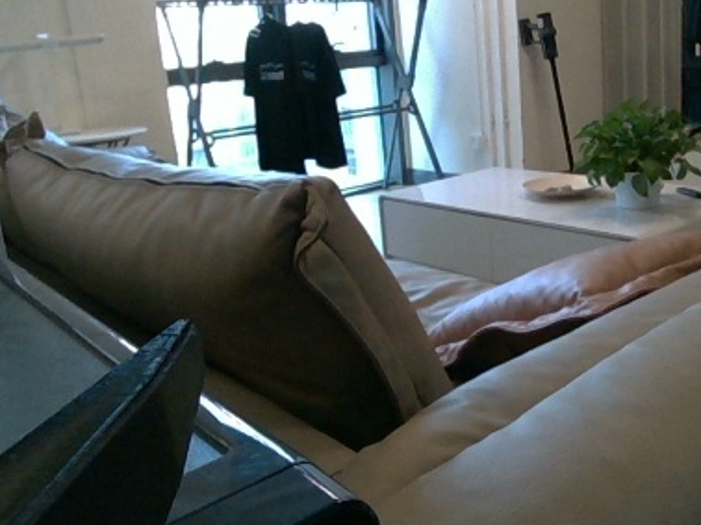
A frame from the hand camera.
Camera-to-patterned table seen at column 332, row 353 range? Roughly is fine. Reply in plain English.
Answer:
The camera can't see the patterned table from here.
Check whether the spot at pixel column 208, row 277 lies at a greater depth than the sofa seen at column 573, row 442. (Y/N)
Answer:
Y.
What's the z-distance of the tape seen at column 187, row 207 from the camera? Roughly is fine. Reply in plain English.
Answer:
This photo doesn't show any tape.
